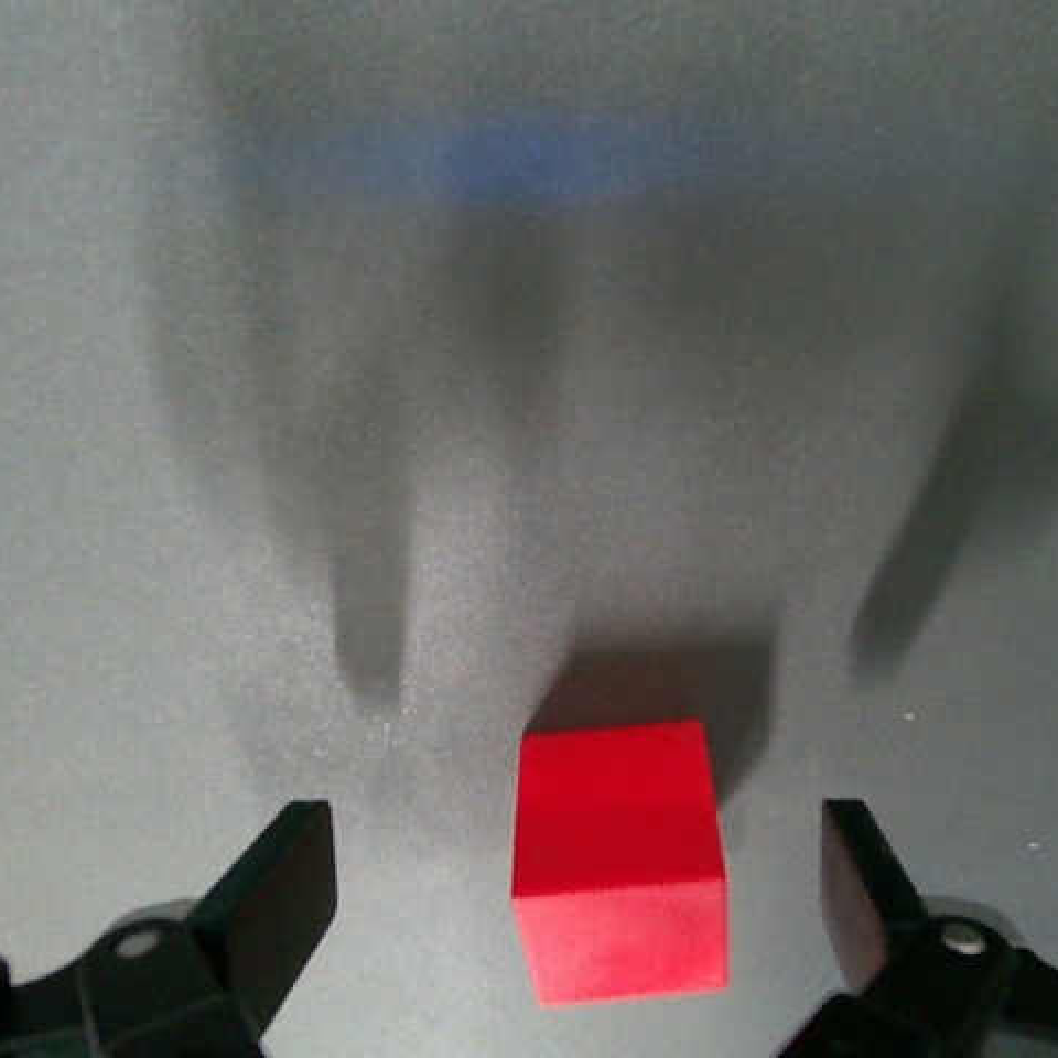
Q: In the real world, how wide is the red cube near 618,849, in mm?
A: I'd put it at 34mm.
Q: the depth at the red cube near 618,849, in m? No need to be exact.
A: Maybe 0.14m.
